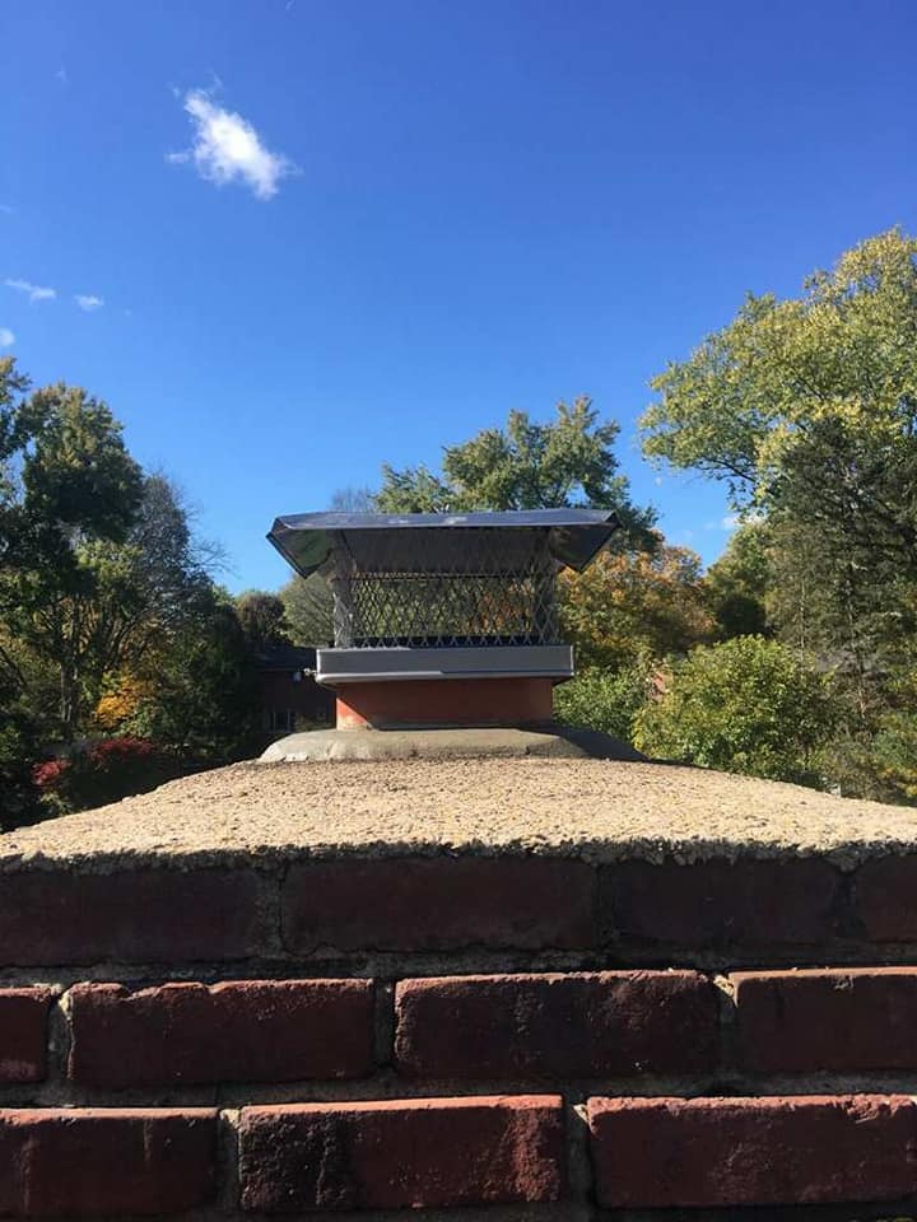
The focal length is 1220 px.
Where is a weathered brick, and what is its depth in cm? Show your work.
Location: (403, 1153)
Endpoints: (240, 1161), (563, 1146)
Size in the image = sqrt((563 - 240)^2 + (1161 - 1146)^2) = 323 px
True size: about 19.2 cm
Distance = focal length * true size / size in the image = 1220 * 19.2 / 323 = 72.5 cm
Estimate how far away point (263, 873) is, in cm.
74.6
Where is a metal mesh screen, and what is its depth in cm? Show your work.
Location: (445, 591)
Endpoints: (335, 591), (554, 588)
Size in the image = sqrt((554 - 335)^2 + (591 - 588)^2) = 219 px
True size: about 28.3 cm
Distance = focal length * true size / size in the image = 1220 * 28.3 / 219 = 157.7 cm
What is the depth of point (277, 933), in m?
0.743
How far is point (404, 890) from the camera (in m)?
0.746
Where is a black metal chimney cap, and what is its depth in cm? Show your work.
Location: (553, 522)
Endpoints: (268, 535), (619, 525)
Size in the image = sqrt((619 - 268)^2 + (535 - 525)^2) = 351 px
True size: about 44.4 cm
Distance = focal length * true size / size in the image = 1220 * 44.4 / 351 = 154.3 cm
